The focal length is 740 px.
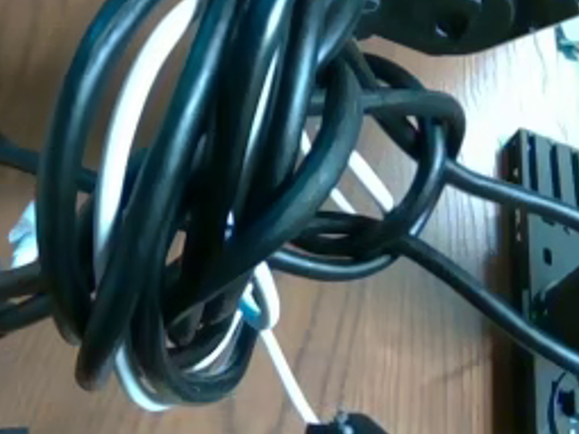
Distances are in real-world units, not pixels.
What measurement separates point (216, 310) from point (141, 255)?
0.017 metres

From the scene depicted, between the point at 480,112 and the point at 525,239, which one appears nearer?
the point at 525,239

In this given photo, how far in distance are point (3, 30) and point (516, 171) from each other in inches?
16.97

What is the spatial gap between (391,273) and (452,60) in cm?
28.2

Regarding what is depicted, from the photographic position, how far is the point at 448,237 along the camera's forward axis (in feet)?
1.921

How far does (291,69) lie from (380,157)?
525 mm

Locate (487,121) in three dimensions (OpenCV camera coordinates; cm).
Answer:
(17.3, -8.6, 69.2)

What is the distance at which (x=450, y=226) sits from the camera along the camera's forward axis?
593 mm

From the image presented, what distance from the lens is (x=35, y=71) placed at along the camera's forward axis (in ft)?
1.750

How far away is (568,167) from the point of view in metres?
0.657

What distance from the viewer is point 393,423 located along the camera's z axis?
1.542 feet

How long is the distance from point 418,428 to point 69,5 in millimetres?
418

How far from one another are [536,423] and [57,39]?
1.415 ft

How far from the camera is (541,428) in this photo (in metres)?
0.476

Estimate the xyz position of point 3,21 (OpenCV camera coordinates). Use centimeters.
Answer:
(-22.6, -15.5, 55.3)

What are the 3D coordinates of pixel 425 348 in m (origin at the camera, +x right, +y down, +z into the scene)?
(0.088, 0.087, 0.514)

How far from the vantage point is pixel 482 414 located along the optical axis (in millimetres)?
498

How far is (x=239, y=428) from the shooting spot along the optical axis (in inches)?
16.86

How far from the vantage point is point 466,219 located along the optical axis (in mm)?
605
